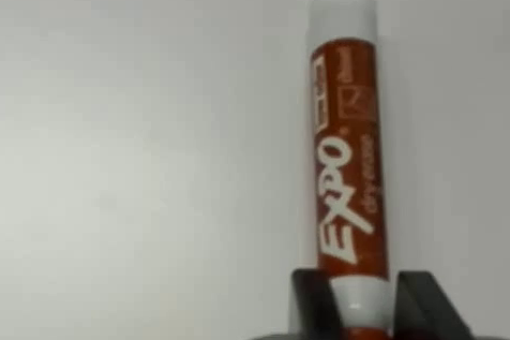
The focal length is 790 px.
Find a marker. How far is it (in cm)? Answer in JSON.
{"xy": [342, 30], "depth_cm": 19.9}
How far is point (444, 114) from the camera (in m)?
0.217
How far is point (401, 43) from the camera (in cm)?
22.2
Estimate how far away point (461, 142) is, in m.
0.215
